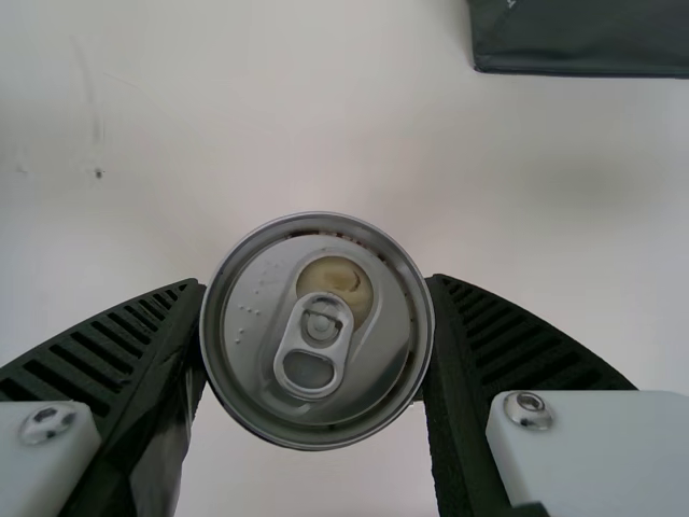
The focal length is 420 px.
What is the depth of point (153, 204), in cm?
34.6
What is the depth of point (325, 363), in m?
0.099
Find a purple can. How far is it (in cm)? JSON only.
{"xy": [319, 365], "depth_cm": 9.9}
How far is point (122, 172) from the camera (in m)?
0.346
